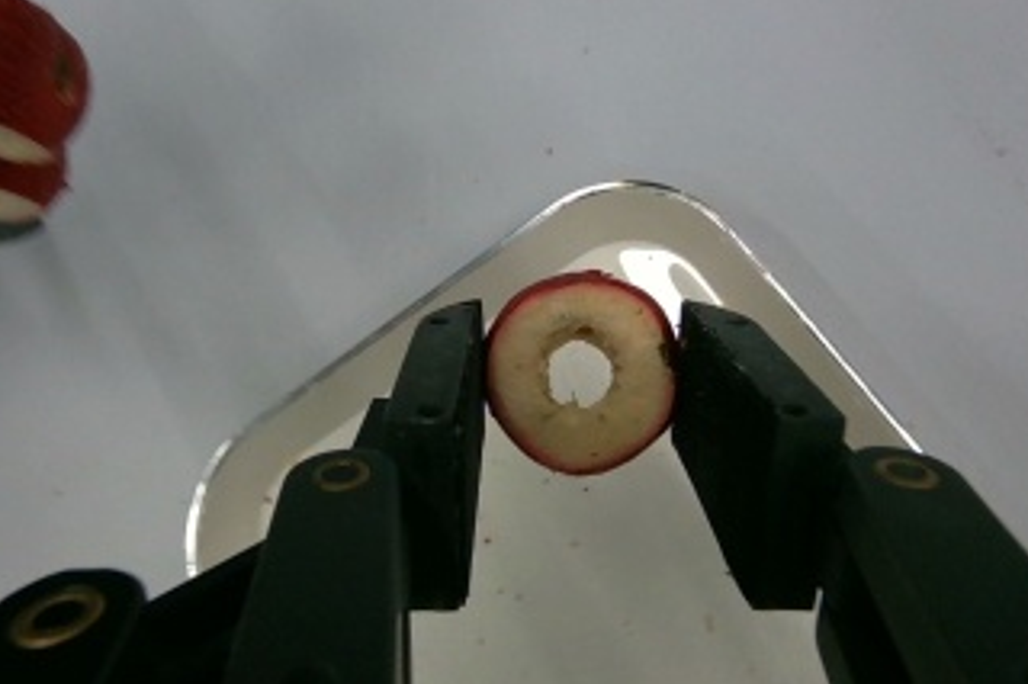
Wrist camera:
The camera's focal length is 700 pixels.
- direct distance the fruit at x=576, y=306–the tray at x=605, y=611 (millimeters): 100
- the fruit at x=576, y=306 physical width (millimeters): 23
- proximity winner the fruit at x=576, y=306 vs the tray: fruit
